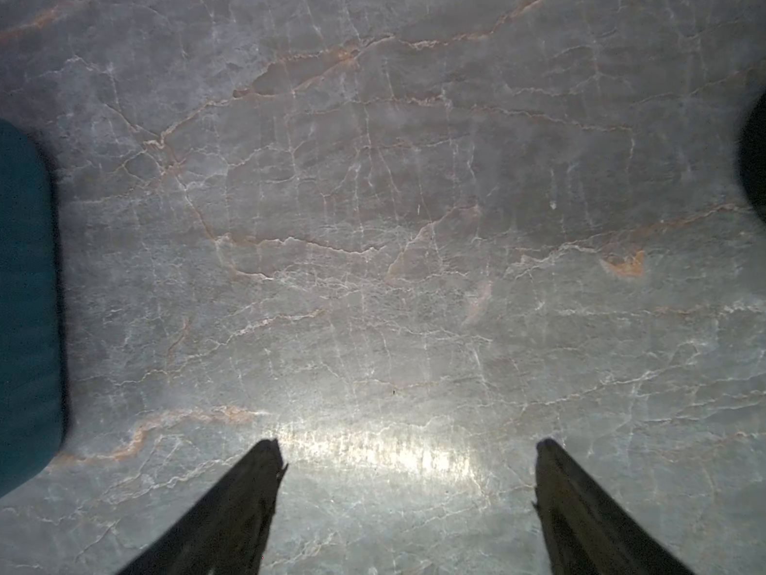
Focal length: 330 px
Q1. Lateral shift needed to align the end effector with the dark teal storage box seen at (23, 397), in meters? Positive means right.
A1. -0.23

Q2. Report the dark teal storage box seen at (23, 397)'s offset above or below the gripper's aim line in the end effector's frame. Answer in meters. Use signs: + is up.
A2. -0.06

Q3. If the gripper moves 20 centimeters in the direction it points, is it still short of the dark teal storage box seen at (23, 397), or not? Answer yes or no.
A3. No.

